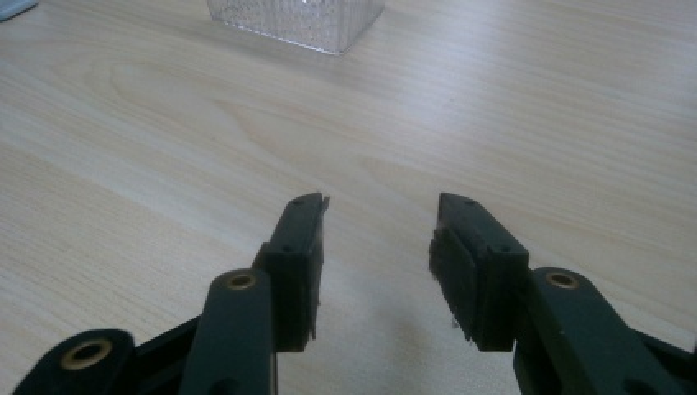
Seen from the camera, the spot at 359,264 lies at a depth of 0.140m.
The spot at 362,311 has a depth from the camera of 0.129m.
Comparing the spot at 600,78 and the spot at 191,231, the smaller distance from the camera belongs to the spot at 191,231.
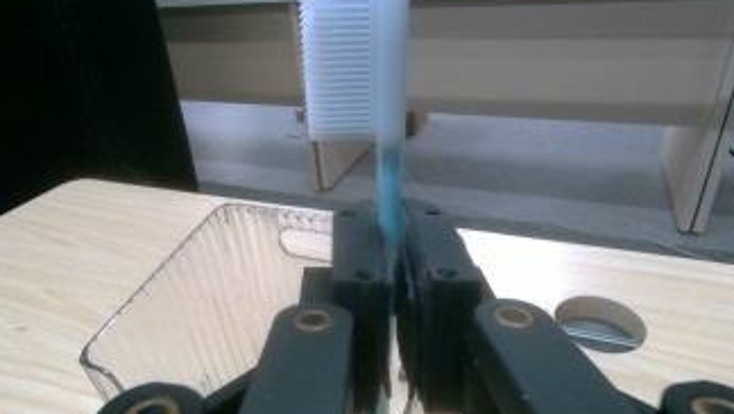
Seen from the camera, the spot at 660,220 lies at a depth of 1.527m.
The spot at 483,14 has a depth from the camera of 1.369m.
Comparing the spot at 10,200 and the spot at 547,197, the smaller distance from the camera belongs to the spot at 10,200.
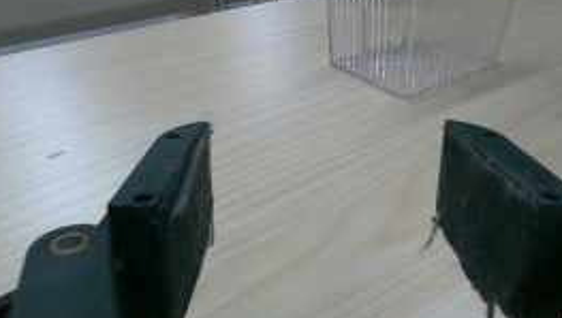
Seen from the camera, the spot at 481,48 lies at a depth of 0.311m.
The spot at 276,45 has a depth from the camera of 0.385m.
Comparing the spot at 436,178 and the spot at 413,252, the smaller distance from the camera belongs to the spot at 413,252.
